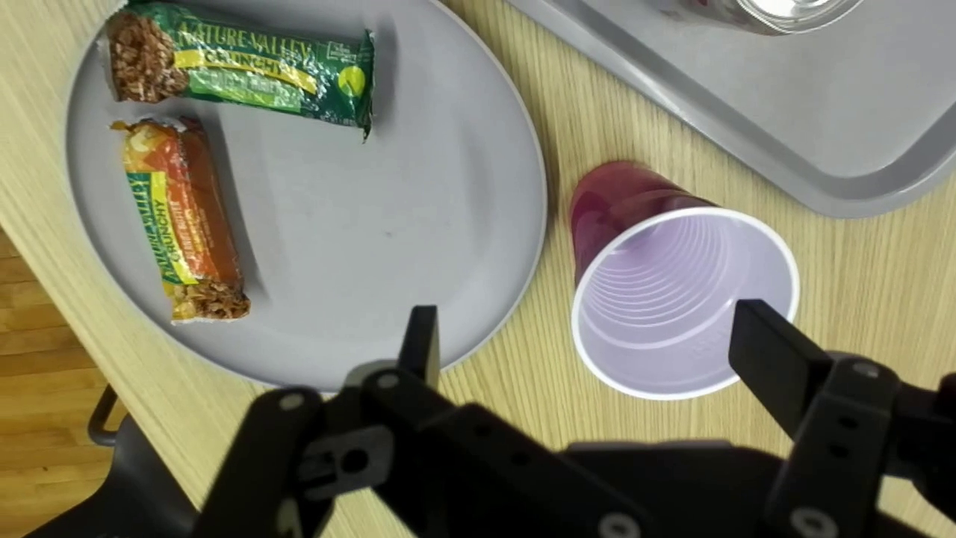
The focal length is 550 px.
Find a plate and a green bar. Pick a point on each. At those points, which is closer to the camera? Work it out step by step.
Plate: pixel (388, 223), depth ≈ 32.8 cm
Green bar: pixel (254, 67), depth ≈ 26.0 cm
Comparison: 26.0 < 32.8
Answer: green bar
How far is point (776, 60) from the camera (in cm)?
28.7
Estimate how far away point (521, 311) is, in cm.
36.0
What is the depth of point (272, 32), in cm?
26.2
